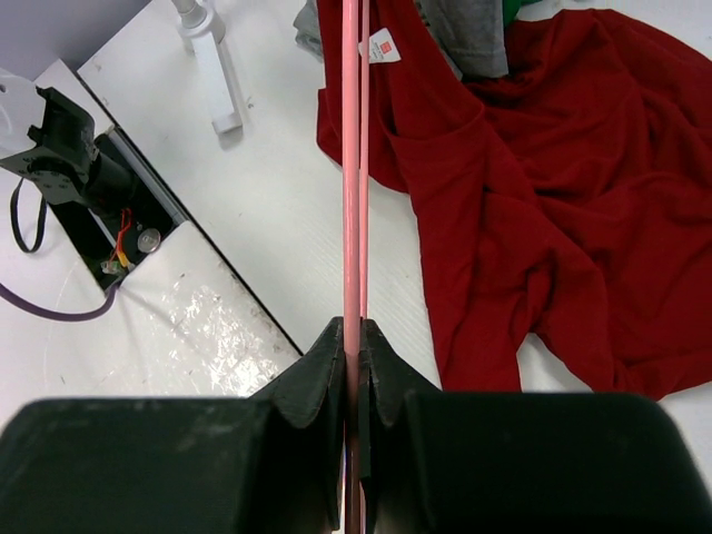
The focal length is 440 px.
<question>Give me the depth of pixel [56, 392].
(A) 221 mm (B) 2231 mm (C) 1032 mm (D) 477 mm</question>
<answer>D</answer>
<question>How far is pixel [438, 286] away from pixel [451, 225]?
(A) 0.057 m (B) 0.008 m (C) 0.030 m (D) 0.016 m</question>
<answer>A</answer>
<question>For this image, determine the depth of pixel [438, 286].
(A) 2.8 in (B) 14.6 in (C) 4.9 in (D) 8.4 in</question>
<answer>B</answer>
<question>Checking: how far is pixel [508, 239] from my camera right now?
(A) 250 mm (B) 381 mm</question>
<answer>B</answer>
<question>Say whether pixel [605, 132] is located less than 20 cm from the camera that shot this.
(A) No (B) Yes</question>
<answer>A</answer>
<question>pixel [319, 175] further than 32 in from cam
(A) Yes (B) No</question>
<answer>B</answer>
